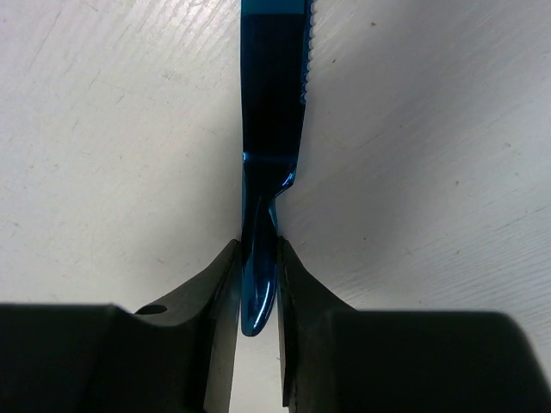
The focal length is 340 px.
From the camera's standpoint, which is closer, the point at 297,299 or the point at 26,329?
the point at 26,329

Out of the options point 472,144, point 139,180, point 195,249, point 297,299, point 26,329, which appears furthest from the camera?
point 195,249

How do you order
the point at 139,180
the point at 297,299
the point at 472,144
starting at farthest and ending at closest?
the point at 139,180 → the point at 472,144 → the point at 297,299

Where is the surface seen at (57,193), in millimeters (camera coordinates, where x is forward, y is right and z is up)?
(137, -90, 8)

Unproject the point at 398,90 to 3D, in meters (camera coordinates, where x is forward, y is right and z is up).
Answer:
(0.099, 0.036, 0.036)

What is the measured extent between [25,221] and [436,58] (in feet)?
0.570

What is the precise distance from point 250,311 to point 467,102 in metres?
0.121

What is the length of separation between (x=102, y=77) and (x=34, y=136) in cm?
4.0

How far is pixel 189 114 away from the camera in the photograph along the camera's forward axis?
110 millimetres

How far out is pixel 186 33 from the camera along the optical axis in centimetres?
9.5

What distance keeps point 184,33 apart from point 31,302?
188 millimetres

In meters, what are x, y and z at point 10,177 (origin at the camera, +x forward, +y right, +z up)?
(0.135, -0.107, 0.014)

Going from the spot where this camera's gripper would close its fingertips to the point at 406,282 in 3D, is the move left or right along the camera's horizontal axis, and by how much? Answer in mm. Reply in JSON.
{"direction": "right", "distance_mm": 64}

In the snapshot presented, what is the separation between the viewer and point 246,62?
0.322 feet

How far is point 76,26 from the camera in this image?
97mm

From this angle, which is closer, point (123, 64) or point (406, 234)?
point (123, 64)

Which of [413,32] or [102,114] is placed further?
[102,114]

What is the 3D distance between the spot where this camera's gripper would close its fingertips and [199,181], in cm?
4.2

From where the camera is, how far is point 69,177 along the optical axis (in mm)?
132

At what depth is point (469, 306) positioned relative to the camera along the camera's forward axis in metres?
0.154

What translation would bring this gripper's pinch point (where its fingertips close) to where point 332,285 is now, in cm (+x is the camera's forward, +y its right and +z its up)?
(0.5, 3.2, -1.7)

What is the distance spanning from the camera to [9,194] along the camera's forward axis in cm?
14.1

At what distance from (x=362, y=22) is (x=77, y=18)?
80mm

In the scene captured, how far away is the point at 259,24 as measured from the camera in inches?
3.58

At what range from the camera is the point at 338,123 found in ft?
0.351

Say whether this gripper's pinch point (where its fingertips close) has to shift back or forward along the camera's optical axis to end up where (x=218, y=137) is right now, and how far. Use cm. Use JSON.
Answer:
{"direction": "back", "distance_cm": 3.5}
